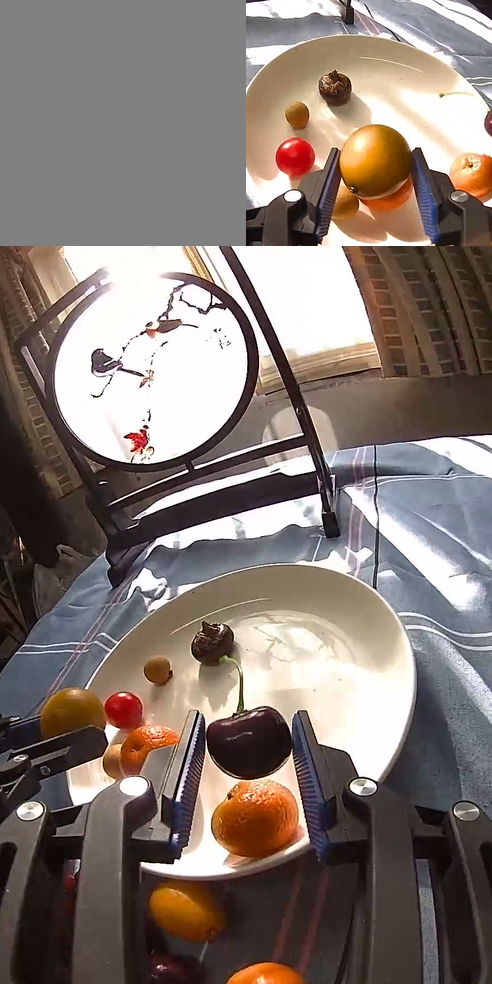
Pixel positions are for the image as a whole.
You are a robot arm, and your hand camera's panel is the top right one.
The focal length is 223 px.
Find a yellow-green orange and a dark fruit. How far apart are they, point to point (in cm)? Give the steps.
Yellow-green orange: at (375, 160), depth ≈ 9.8 cm
Dark fruit: at (334, 87), depth ≈ 21.6 cm
Offset in the image plane ≈ 5.6 cm
Depth offset = 21.6 - 9.8 = 11.8 cm
Straight-line distance = sqrt(offset in the image plane^2 + depth offset^2) = sqrt(5.6^2 + 11.8^2) = 13.1 cm
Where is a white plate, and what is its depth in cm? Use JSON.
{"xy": [414, 79], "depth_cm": 27.7}
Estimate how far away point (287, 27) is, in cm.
33.6
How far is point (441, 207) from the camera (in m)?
0.074
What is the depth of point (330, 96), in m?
0.218
